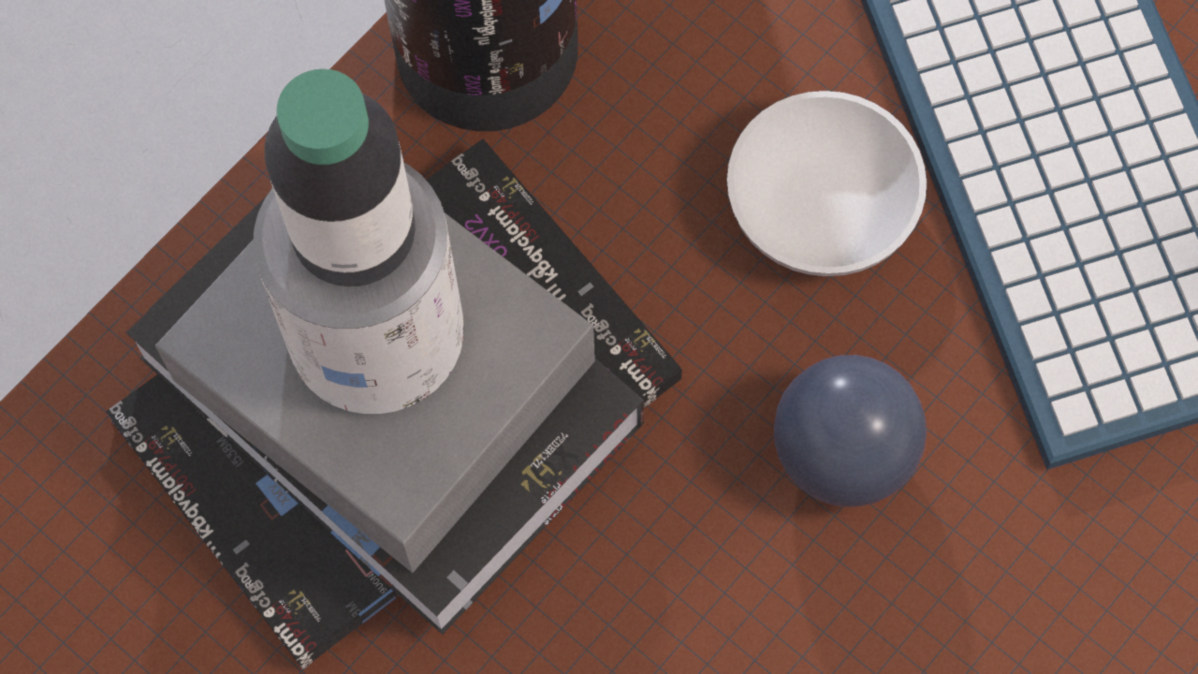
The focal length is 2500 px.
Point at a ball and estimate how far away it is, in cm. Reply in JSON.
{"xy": [850, 431], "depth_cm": 106.4}
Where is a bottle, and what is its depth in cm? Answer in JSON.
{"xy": [339, 180], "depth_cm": 86.2}
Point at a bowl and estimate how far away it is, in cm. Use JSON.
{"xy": [826, 183], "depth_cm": 117.0}
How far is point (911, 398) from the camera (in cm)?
108.0
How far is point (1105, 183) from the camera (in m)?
1.154
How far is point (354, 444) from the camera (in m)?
1.033
